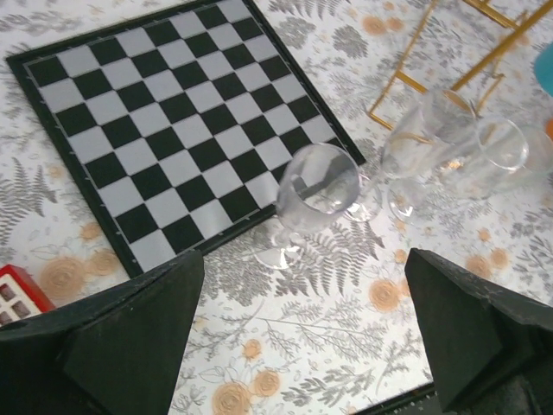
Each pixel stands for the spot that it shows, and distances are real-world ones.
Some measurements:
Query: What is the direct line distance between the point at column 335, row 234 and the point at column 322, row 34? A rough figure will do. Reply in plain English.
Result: They're about 318 millimetres apart.
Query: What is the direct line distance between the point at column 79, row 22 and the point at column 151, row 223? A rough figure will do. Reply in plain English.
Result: They're about 300 millimetres apart.
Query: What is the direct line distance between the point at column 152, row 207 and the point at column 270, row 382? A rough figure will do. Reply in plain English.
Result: They're about 233 millimetres apart.
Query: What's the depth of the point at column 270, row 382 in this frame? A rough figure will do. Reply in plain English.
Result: Close to 407 millimetres.
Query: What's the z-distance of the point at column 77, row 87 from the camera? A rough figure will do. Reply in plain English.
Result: About 457 millimetres from the camera.
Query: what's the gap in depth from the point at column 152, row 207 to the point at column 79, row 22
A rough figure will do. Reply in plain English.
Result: It's 82 millimetres deeper.
